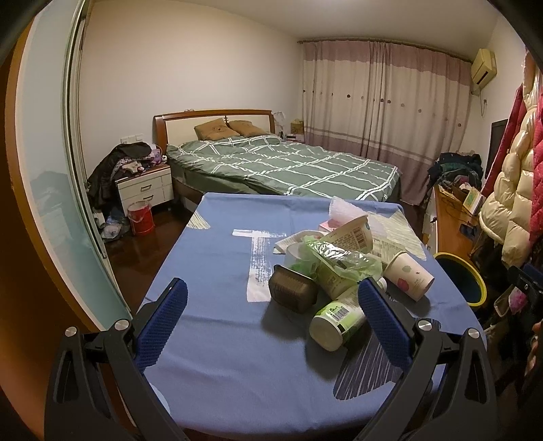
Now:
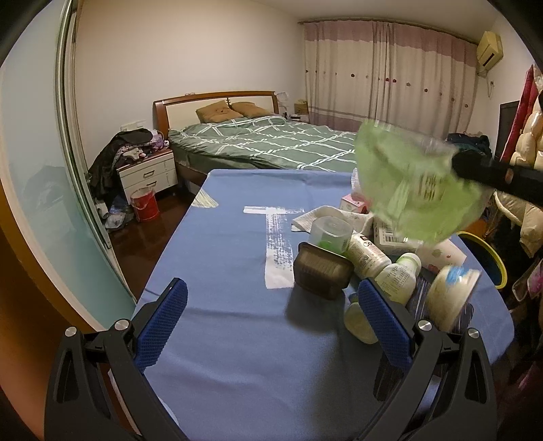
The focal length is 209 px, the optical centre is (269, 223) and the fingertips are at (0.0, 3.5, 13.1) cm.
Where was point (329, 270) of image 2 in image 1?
[297, 289]
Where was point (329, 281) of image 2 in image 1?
[297, 297]
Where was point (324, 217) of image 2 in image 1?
[299, 244]
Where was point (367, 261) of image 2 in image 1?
[333, 281]
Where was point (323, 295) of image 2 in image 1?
[293, 309]
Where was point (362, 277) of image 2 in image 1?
[330, 294]
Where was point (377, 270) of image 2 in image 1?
[342, 289]
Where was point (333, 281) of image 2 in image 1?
[300, 297]
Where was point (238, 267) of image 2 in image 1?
[224, 283]
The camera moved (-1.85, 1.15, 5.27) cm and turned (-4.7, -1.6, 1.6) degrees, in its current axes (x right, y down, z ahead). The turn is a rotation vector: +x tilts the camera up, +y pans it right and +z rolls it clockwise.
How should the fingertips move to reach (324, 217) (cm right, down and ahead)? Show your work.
Match in image 1: (299, 244)
Lens distortion: too large to triangulate
Depth by eye ≈ 26.3 cm
Right of the camera ≈ 7.2 cm
Down from the camera ≈ -0.8 cm
Offset = (right, down, depth) - fingertips = (7.2, -0.8, 26.3) - (0.0, 3.5, 13.1) = (7.2, -4.3, 13.2) cm
Between the fingers? no
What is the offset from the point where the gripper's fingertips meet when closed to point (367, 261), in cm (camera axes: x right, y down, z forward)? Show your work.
Match in image 1: (333, 281)
Lens distortion: too large to triangulate
Depth by eye ≈ 24.4 cm
Right of the camera ≈ 12.6 cm
Down from the camera ≈ 4.8 cm
Offset = (right, down, depth) - fingertips = (12.6, 4.8, 24.4) - (0.0, 3.5, 13.1) = (12.6, 1.3, 11.3) cm
Between the fingers? no
